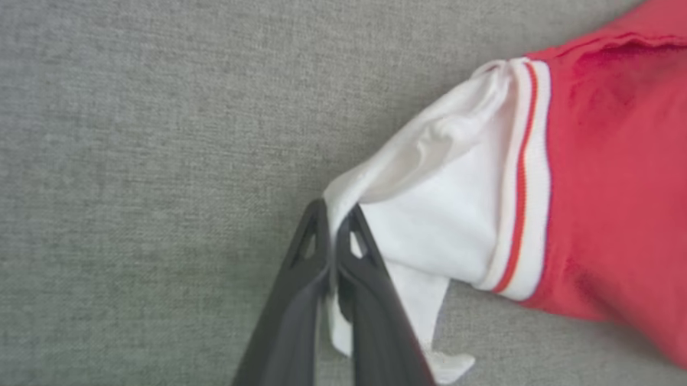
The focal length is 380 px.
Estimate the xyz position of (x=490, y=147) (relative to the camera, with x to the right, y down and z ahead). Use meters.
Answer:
(0.049, -0.016, 0.128)

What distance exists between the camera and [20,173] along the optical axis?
91 millimetres

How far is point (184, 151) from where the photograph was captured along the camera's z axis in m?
0.108

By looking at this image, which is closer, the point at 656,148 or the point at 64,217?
the point at 64,217

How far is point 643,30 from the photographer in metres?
0.195

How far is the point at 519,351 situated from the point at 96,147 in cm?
17.2

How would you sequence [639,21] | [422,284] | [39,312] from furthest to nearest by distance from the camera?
1. [639,21]
2. [422,284]
3. [39,312]

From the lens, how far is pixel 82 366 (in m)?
0.096

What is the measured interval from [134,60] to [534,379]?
0.193m

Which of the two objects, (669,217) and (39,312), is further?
(669,217)

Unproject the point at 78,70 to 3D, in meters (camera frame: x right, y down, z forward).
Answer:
(-0.074, -0.034, 0.097)

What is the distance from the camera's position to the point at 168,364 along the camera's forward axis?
10.5 centimetres

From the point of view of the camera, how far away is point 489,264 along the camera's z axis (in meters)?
0.132

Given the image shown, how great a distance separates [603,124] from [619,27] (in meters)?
0.055

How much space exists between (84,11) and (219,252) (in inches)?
3.12

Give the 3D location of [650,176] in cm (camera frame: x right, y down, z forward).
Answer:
(14.7, -0.8, 18.4)

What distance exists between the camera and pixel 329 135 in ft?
0.414

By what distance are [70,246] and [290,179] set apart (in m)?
0.065

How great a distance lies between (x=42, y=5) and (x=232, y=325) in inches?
4.19

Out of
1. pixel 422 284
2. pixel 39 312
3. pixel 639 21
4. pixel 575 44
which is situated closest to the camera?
pixel 39 312

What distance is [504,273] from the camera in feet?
0.434

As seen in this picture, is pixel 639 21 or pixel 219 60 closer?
pixel 219 60

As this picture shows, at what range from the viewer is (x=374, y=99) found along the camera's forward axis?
0.438 ft
